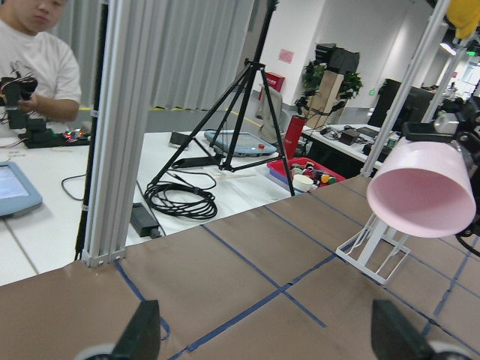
| forward gap from fingertips along the tool axis to the pink cup | 24 cm |
| the pink cup left/right from fingers | 19 cm right |
| the pink cup vertical misalignment, end effector frame | 2 cm up |
